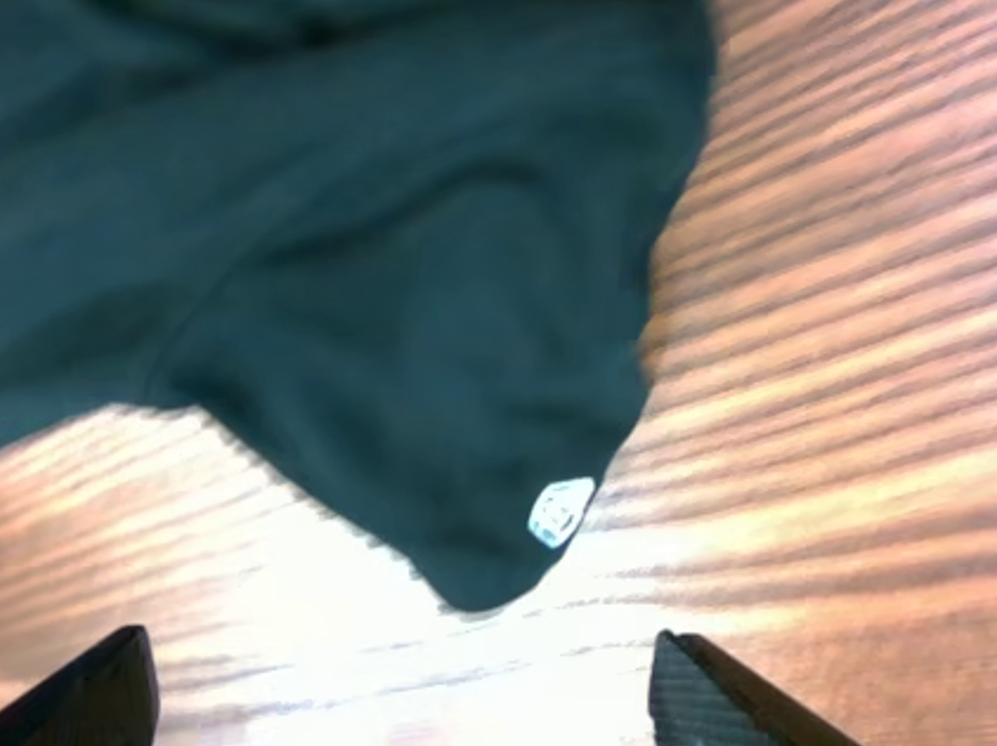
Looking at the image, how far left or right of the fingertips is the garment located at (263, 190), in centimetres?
It comes to 4.3 cm left.

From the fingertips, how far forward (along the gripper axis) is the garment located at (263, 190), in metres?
That'd be 0.135 m.

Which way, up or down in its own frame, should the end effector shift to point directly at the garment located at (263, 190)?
Move up.

